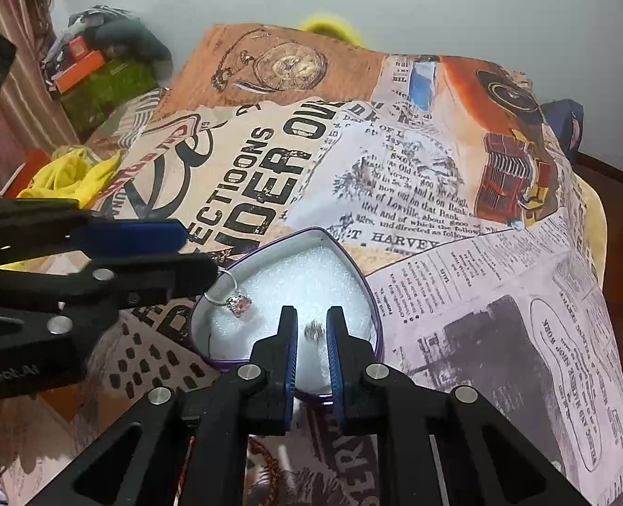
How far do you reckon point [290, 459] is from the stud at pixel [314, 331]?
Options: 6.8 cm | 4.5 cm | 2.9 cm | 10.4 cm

6.8 cm

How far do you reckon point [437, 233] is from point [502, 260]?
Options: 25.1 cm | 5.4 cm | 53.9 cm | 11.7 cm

5.4 cm

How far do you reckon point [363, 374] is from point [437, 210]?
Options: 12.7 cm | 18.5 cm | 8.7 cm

18.5 cm

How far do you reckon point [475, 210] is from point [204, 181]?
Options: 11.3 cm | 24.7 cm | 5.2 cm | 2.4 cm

24.7 cm

